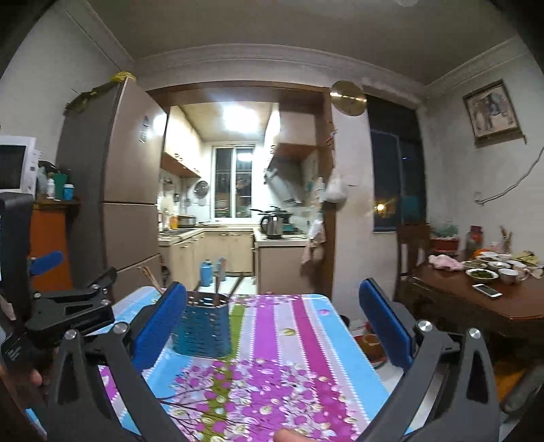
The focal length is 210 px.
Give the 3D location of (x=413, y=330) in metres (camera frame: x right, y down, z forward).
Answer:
(0.063, 0.047, 0.069)

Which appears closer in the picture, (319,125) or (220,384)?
(220,384)

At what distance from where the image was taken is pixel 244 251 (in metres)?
3.22

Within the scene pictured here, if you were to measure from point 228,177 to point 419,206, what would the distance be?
3.10 metres

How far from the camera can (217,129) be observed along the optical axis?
294.4 centimetres

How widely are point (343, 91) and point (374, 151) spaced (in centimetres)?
60.7

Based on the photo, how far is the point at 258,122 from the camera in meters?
2.78

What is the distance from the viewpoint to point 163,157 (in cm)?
200.1

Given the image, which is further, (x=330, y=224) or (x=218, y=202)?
(x=218, y=202)

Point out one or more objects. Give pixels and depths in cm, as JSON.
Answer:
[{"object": "holder", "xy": [203, 328], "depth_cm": 38.4}]

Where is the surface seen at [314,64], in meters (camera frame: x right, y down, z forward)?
(0.376, -1.460, 1.453)

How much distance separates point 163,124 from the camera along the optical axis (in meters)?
1.24

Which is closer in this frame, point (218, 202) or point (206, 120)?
point (206, 120)

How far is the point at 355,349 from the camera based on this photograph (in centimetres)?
41.9

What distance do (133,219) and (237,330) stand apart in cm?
90.8

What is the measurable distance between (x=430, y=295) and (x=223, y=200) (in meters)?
3.48

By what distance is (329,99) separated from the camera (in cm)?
149.7

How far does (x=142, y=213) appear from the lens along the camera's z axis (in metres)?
1.11
